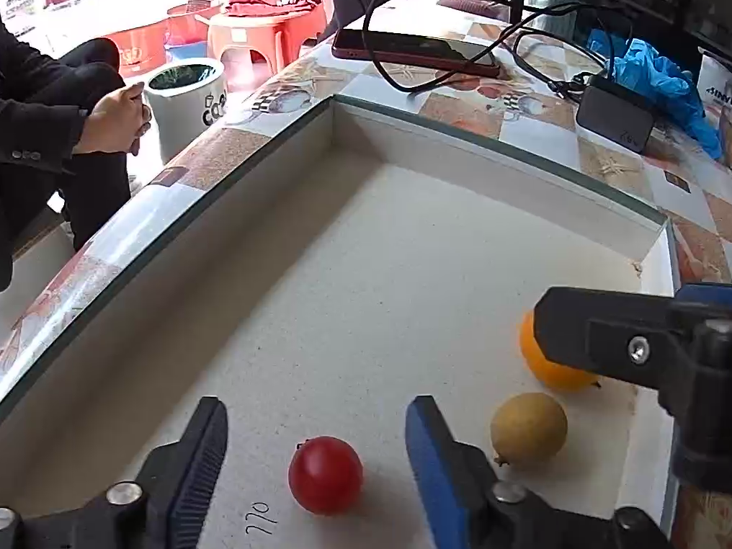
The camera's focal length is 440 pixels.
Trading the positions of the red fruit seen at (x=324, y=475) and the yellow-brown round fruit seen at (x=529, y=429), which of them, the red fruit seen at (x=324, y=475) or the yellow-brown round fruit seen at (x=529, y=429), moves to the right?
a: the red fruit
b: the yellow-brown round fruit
a

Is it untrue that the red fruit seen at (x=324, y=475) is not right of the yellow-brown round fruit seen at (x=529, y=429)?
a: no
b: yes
a

